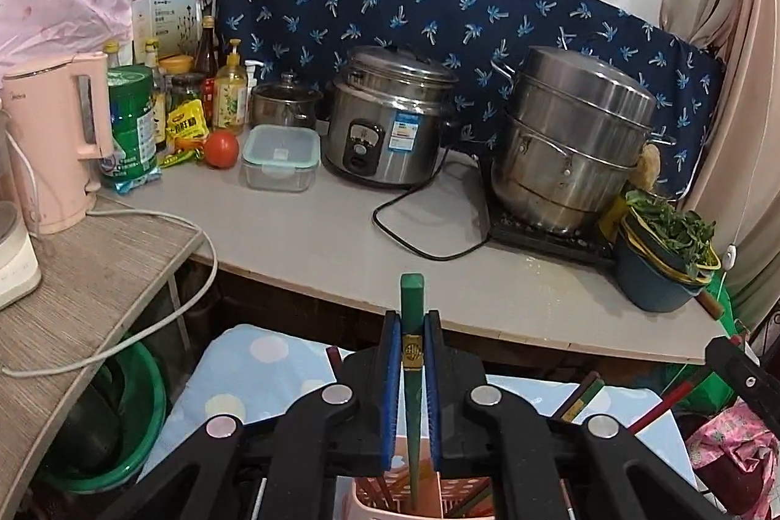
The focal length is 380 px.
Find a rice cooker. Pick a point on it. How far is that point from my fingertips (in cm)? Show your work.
Where the fingertips would meet: pixel (411, 320), depth: about 13.1 cm
Rice cooker: pixel (392, 107), depth: about 66.5 cm
Ahead = object depth - fingertip depth = 66.5 - 13.1 = 53.4 cm
Right of the fingertips: about -3.6 cm
Down from the fingertips: about -24.3 cm
Straight-line distance = sqrt(ahead^2 + right^2 + down^2) = sqrt(53.4^2 + (-3.6)^2 + (-24.3)^2) = 58.8 cm
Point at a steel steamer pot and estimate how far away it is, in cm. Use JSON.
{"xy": [576, 132], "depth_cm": 57.7}
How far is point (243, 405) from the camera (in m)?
0.354
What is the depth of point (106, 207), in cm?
45.5
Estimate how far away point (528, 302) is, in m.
0.572
